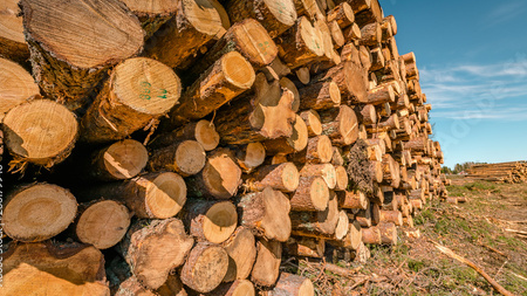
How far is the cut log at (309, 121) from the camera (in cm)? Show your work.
Edge pixels: (306, 110), (318, 135)
Real size ≈ 30.7 cm
Size in the image = sqrt((318 - 306)^2 + (135 - 110)^2) = 28 px
Focal length ≈ 260 px
Depth = focal length * real size / size in the image = 260 * 30.7 / 28 = 285.1 cm
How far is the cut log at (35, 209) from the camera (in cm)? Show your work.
Edge pixels: (2, 212), (77, 212)
Real size ≈ 38.3 cm
Size in the image = 77 - 2 = 75 px
Depth = focal length * real size / size in the image = 260 * 38.3 / 75 = 132.8 cm
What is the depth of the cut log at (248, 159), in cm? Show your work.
Edge pixels: (250, 142), (250, 172)
Real size ≈ 28.3 cm
Size in the image = 172 - 142 = 30 px
Depth = focal length * real size / size in the image = 260 * 28.3 / 30 = 245.3 cm
